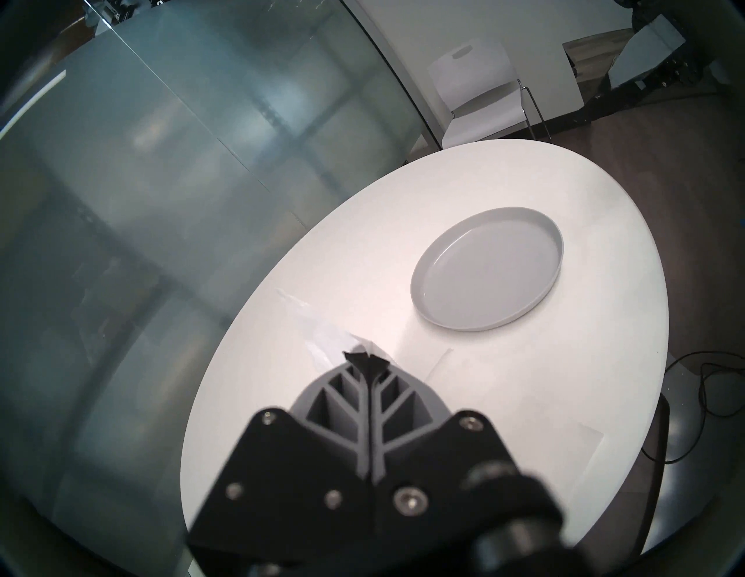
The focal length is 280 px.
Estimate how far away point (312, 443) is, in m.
0.07
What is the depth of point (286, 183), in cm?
106.6
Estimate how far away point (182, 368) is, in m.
0.78
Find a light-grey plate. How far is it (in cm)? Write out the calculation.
Pixel: (492, 265)
Edges: (419, 311), (558, 228)
Apparent span = √((558 - 419)² + (311 - 228)²) = 162 px
Real span ≈ 18.1 cm
Depth = focal length · real span / apparent span = 280 · 18.1 / 162 = 31.3 cm
